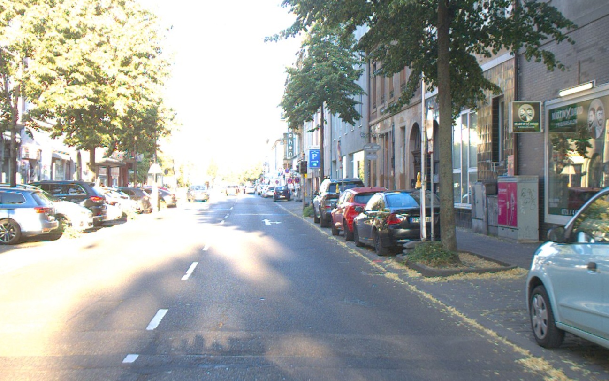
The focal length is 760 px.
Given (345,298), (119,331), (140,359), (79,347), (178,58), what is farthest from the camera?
(178,58)

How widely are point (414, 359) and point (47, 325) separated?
4.10 m

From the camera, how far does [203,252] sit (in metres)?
17.7

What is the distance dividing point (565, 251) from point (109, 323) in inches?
193

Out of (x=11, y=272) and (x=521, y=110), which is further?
(x=521, y=110)

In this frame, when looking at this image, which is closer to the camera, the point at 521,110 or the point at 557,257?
the point at 557,257

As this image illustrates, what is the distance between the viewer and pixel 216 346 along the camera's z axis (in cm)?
724

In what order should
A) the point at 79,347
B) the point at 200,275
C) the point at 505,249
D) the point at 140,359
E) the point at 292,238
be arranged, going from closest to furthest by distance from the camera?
the point at 140,359, the point at 79,347, the point at 200,275, the point at 505,249, the point at 292,238

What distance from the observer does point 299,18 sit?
13.3 metres

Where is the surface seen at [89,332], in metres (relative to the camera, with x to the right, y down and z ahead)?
(-2.31, 1.45, 8.06)

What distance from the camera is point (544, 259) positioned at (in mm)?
7535

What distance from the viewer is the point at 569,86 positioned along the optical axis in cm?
1682

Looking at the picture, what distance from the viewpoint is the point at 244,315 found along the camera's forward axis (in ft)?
29.8

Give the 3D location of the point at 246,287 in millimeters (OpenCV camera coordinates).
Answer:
(-887, 1418, 11588)

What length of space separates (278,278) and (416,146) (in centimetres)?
2026

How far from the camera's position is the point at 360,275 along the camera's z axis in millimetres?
13759

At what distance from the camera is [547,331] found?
24.8 ft

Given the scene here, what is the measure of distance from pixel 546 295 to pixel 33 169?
39.7 m

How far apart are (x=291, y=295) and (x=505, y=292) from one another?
3.07 m

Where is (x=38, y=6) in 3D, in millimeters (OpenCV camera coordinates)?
(-8057, -5299, 22573)

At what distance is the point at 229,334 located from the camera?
7858 millimetres

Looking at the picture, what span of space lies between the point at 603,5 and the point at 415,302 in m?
8.17

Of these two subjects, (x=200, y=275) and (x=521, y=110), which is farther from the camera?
(x=521, y=110)
